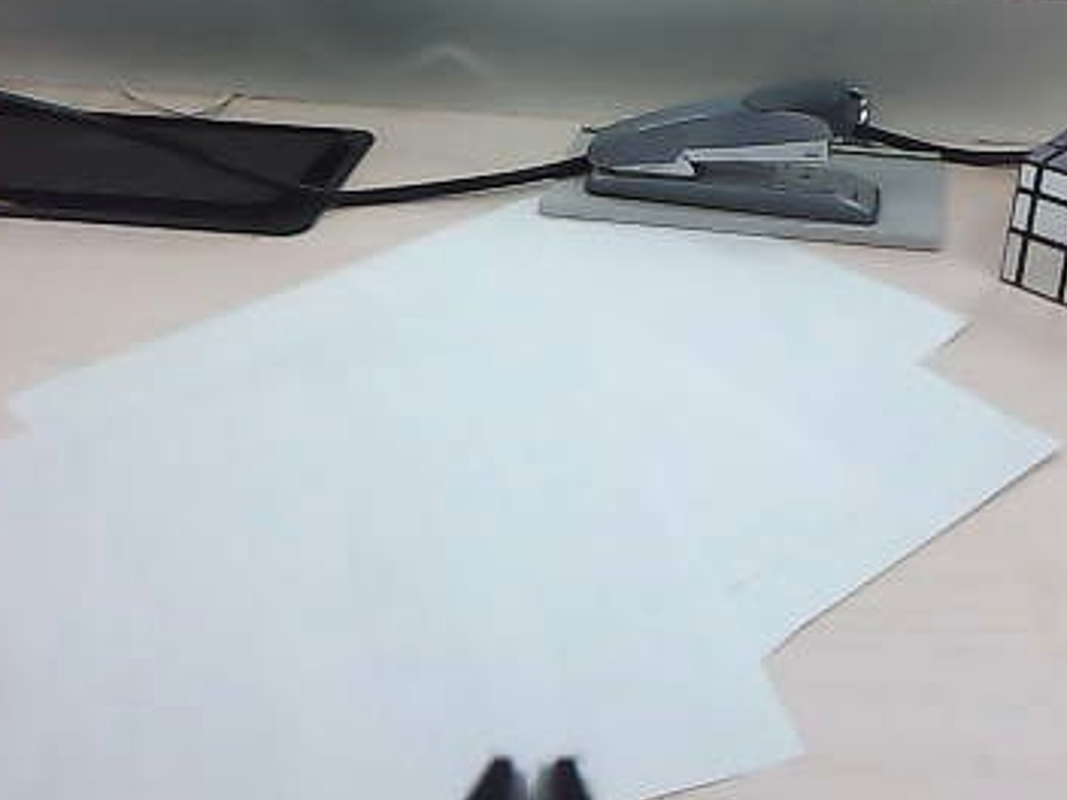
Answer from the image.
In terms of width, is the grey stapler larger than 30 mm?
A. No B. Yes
B
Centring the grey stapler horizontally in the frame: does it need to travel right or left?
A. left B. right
A
